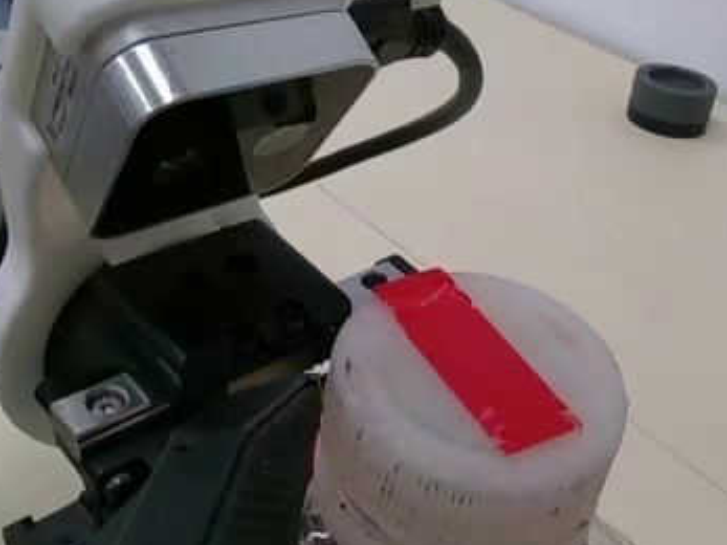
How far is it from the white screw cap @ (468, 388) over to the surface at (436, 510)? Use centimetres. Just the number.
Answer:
1.7
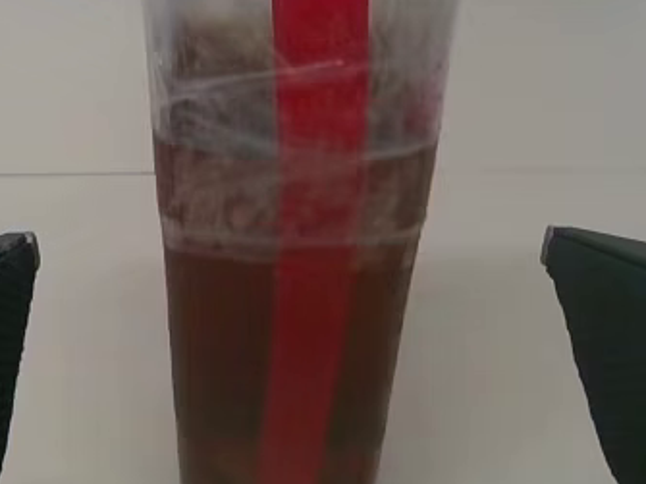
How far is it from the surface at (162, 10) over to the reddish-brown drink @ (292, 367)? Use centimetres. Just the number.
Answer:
6.5
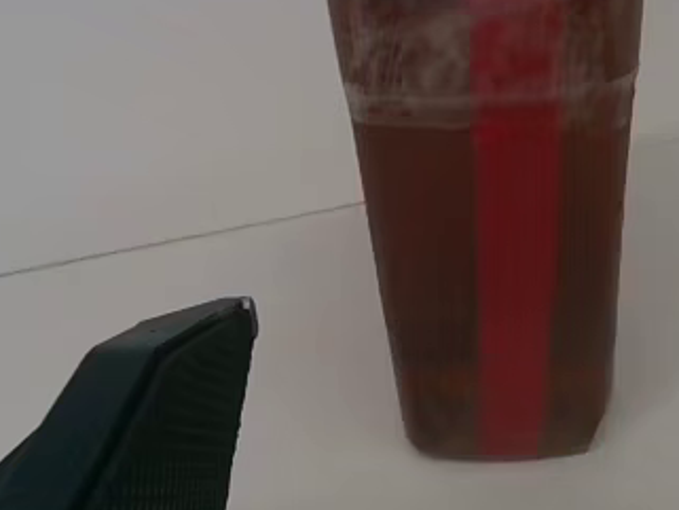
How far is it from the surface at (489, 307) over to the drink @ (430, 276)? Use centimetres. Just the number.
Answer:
1.1
